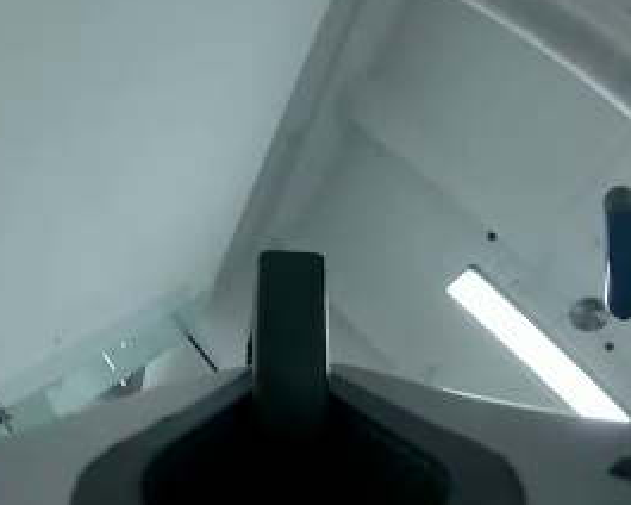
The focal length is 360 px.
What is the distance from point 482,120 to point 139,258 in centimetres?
189.4

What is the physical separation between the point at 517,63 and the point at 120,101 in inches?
73.78

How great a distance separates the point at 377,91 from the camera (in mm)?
2108

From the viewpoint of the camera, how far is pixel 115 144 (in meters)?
0.891

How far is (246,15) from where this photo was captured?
0.915 meters

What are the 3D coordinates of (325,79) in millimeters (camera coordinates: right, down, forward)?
(65, -937, 1814)

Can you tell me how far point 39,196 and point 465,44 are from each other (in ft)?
6.798

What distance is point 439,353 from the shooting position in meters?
2.681

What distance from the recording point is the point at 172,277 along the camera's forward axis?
1780mm

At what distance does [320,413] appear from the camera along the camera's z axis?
9.2 cm

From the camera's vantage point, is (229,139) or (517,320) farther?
(517,320)

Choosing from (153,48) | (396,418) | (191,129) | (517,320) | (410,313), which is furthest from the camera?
(410,313)

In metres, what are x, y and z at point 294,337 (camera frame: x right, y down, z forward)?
(-0.005, 0.023, 0.096)

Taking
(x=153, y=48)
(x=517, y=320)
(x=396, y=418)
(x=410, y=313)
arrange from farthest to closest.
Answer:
(x=410, y=313) > (x=517, y=320) > (x=153, y=48) > (x=396, y=418)

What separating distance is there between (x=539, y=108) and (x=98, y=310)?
2.371m

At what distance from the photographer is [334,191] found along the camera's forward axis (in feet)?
8.776

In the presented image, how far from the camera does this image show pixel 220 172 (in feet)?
4.774

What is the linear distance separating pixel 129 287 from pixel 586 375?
2.165 m

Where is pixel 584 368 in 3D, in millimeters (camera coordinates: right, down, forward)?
(1293, 598, 1555)

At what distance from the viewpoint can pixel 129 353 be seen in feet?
6.567

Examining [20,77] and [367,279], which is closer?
[20,77]

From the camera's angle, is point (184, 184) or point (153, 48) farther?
point (184, 184)

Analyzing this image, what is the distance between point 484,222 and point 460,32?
1.116 metres
